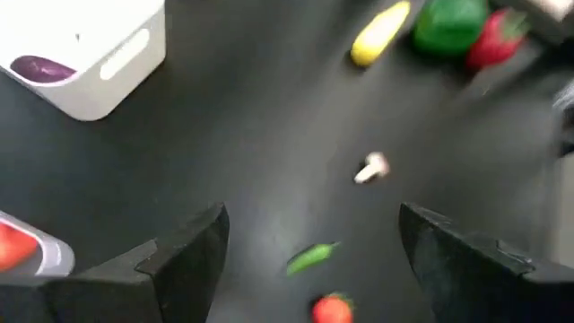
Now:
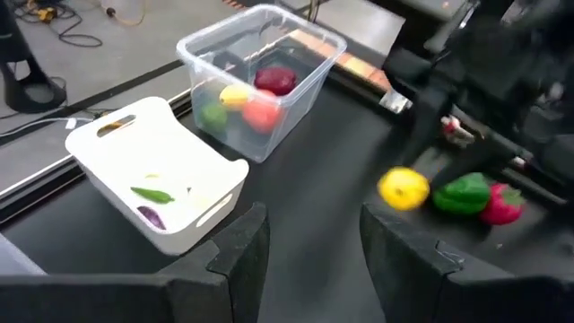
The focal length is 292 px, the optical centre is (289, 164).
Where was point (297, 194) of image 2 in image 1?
[248, 37]
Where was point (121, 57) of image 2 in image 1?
out of view
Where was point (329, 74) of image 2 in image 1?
out of view
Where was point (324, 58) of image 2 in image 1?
out of view
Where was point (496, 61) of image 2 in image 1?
out of view
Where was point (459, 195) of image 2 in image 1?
[447, 27]
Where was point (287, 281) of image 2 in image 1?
[240, 140]
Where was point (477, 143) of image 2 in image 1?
moved
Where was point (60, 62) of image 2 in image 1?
out of view
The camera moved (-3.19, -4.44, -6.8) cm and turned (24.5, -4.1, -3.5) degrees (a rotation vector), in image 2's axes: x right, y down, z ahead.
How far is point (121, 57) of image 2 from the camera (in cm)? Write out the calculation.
Same point in image 1: out of view, so can't triangulate
Depth by eye ≈ 202.0 cm
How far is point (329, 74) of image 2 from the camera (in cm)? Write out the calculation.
Same point in image 1: out of view, so can't triangulate
Depth by eye ≈ 70.9 cm
